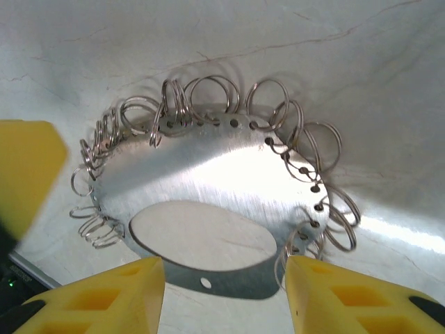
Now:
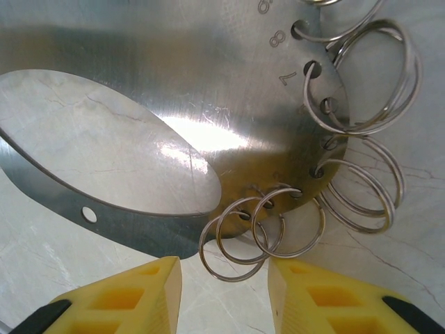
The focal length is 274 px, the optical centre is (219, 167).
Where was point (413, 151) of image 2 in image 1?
[366, 161]
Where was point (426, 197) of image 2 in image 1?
[385, 190]
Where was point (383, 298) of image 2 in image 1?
on the gripper
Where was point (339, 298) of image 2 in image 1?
on the gripper
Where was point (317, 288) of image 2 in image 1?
on the gripper
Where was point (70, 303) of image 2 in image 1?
on the gripper
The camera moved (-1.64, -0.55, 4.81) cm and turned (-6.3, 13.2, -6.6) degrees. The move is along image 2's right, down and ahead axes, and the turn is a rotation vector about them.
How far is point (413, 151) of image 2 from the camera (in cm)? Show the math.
Match in image 1: (366, 161)
Lens distortion: small
Without the rotation = (366, 161) rotated by (6.3, -13.2, 6.6) degrees = (294, 145)
Parallax in x = 294 - 413 = -119 px
Pixels from centre = 294 - 219 = 75 px
Depth = (focal length * move right - pixels from centre * move ahead) / parallax = (274 * (-1.64) - 75 * 4.81) / (-119) = (-449.36 - 360.75) / (-119) = -810.11 / (-119) = 6.8 cm
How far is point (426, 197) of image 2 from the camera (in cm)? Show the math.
Match in image 1: (385, 190)
Lens distortion: small
Without the rotation = (385, 190) rotated by (6.3, -13.2, 6.6) degrees = (306, 173)
Parallax in x = 306 - 426 = -120 px
Pixels from centre = 306 - 219 = 87 px
Depth = (focal length * move right - pixels from centre * move ahead) / parallax = (274 * (-1.64) - 87 * 4.81) / (-120) = (-449.36 - 418.47) / (-120) = -867.83 / (-120) = 7.2 cm
